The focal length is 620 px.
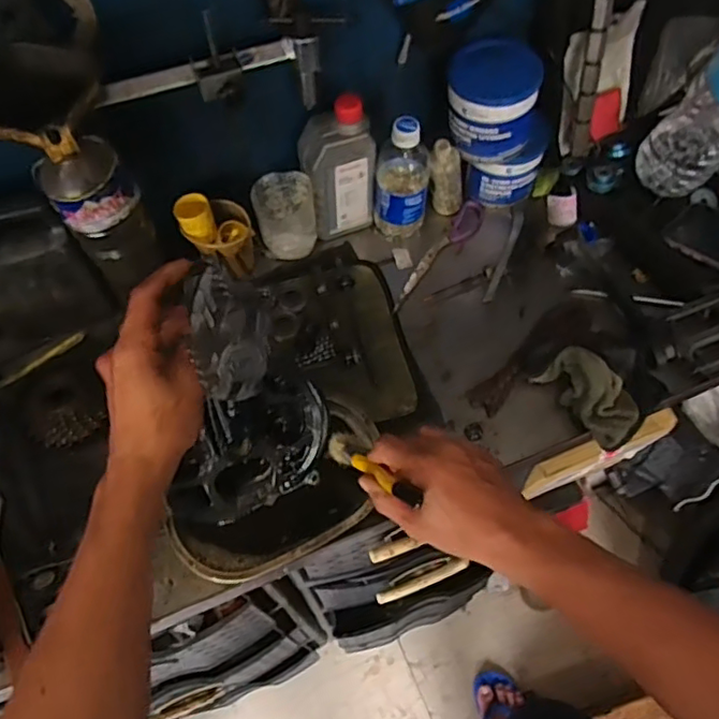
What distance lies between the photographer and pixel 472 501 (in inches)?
18.13

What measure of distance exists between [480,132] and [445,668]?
42.92 inches

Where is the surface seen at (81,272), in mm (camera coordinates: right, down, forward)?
(-294, -92, 655)

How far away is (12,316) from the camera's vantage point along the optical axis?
0.69 m

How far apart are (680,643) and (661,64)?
0.69 metres

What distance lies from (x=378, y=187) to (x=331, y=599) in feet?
2.07

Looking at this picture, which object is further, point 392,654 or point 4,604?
point 392,654

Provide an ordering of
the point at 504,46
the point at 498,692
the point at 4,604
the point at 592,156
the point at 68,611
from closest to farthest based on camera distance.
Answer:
the point at 68,611, the point at 4,604, the point at 504,46, the point at 592,156, the point at 498,692

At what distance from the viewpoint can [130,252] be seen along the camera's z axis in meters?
0.65

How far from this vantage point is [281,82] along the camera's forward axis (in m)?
0.66

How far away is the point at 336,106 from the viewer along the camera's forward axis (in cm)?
67.2

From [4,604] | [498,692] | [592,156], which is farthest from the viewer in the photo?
[498,692]

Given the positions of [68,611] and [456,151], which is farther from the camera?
[456,151]

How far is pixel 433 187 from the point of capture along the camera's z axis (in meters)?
0.78

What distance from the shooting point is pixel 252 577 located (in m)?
0.58

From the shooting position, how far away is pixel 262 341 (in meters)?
0.38

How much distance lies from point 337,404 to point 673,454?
792mm

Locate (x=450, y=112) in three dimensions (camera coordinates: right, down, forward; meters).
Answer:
(0.104, -0.284, 0.713)

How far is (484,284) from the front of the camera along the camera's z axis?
76.1 cm

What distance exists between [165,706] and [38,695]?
581 millimetres

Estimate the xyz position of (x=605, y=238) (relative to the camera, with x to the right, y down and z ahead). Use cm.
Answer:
(31.5, -15.5, 79.5)

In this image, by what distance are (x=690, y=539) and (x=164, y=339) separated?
1.21 meters

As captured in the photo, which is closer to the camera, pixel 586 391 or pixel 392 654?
pixel 586 391
